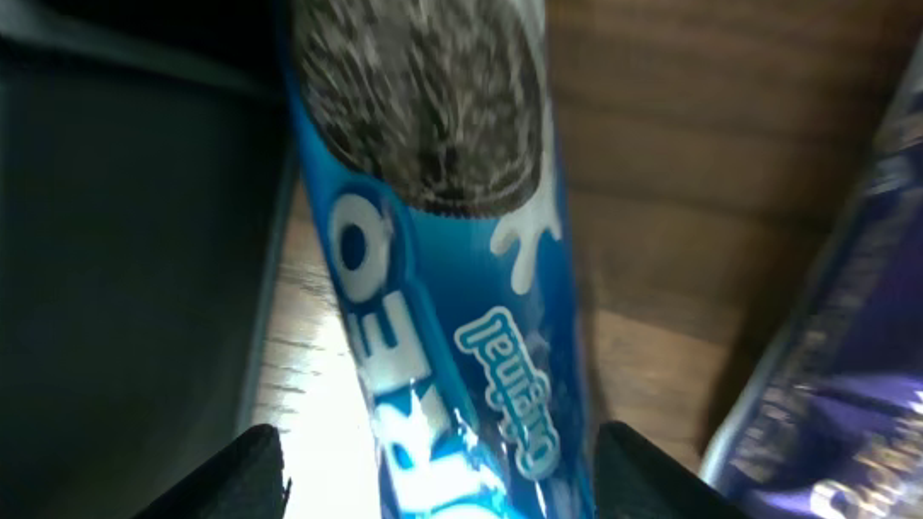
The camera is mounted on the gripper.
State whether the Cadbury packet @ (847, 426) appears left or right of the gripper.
right

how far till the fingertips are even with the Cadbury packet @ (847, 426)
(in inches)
0.4

